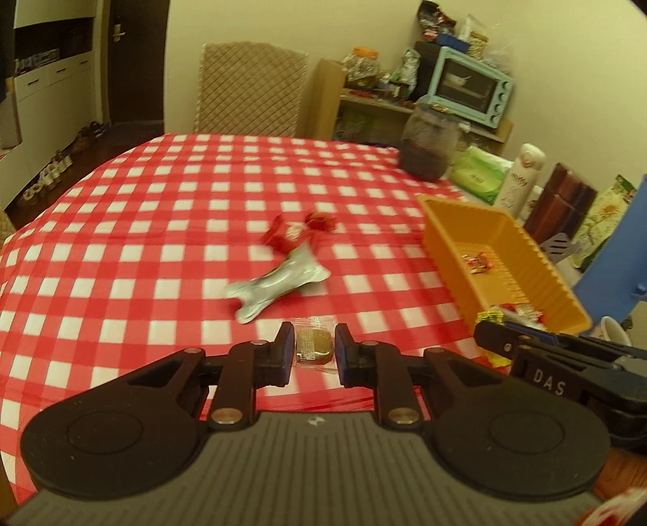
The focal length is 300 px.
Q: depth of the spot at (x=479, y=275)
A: The spot at (x=479, y=275) sits about 16.4 in away.
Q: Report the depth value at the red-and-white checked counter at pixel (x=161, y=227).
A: It's about 14.4 in away.
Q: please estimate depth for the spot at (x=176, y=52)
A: Estimated at 41.1 in.
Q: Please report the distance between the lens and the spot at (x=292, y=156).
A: The spot at (x=292, y=156) sits about 23.6 in away.
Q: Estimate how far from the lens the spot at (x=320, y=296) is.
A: The depth is 13.2 in.
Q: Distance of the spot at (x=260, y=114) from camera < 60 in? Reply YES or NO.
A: YES
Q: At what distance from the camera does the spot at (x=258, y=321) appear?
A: About 11.6 in.
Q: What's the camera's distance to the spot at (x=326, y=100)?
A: It's about 44.3 in away.
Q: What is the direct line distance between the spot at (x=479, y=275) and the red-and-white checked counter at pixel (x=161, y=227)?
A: 18.4 in or so.
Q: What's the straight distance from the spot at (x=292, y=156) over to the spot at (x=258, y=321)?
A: roughly 16.1 in
